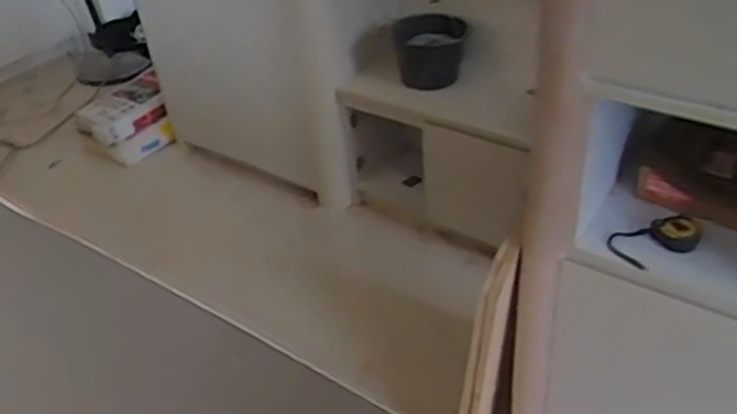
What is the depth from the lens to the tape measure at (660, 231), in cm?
121.5
